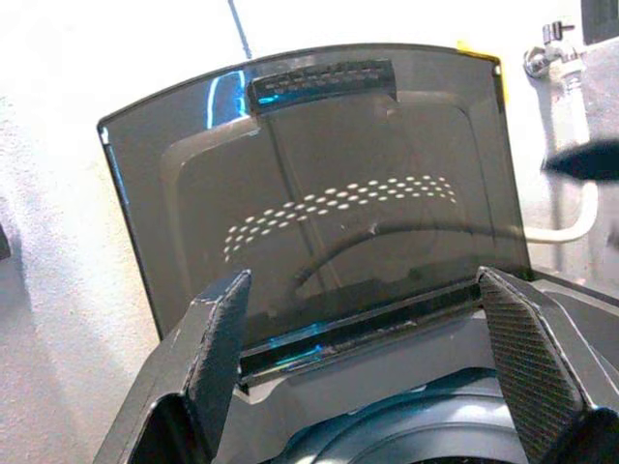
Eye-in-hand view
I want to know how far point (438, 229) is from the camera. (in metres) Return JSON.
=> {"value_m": 0.471}
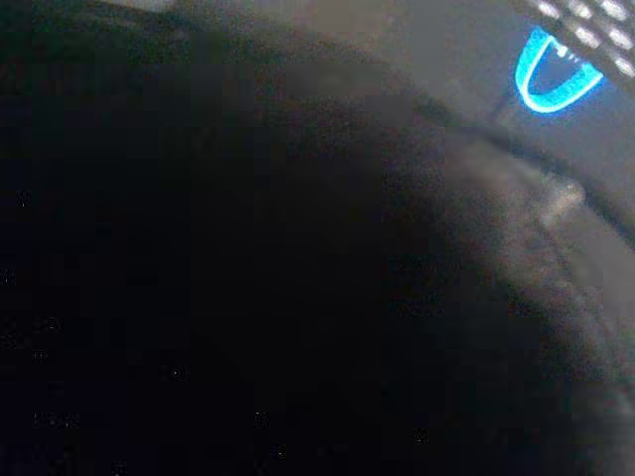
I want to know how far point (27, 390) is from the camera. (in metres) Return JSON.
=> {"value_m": 0.064}
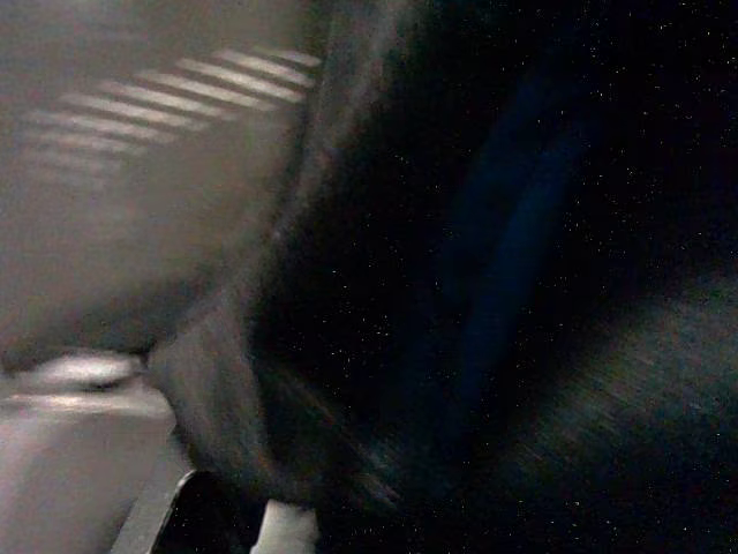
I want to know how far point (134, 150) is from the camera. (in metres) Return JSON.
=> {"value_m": 0.287}
